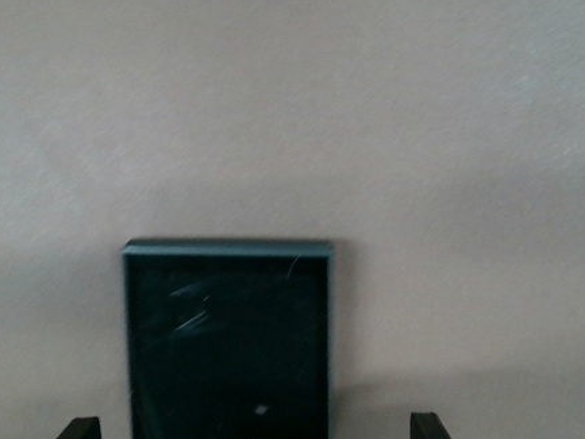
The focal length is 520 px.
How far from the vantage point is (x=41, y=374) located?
0.197 meters

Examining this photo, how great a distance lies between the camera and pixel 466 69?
0.170 m

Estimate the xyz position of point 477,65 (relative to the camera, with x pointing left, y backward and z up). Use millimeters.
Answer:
(-60, -169, 50)

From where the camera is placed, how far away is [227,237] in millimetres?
184

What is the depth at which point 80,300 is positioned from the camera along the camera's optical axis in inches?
7.59

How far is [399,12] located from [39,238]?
0.150 m

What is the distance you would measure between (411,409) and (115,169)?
135 mm

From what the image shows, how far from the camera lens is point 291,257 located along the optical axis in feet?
0.547

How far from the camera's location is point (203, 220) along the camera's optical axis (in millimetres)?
185

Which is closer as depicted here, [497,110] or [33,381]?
[497,110]

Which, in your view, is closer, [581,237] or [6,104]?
[581,237]

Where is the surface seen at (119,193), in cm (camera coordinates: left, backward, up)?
(6.2, -18.8, 0.9)

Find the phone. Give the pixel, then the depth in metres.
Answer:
(230, 357), 0.174 metres

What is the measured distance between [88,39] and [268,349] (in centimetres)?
12.5

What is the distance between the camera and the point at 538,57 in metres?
0.167

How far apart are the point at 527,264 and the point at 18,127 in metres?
0.186

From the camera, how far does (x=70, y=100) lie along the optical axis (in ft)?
0.616
